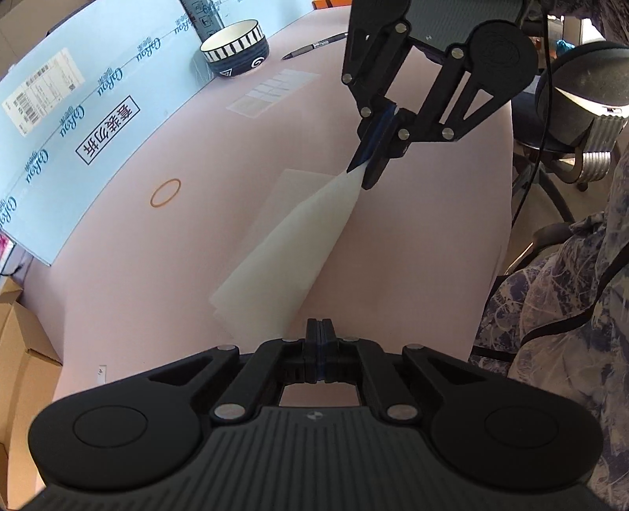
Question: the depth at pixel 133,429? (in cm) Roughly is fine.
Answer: 5

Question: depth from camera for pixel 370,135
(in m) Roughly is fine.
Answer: 0.18

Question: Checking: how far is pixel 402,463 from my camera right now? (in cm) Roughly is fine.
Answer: 4

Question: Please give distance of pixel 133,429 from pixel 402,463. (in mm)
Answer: 54

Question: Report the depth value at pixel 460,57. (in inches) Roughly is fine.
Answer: 5

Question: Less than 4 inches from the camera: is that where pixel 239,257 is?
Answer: No.

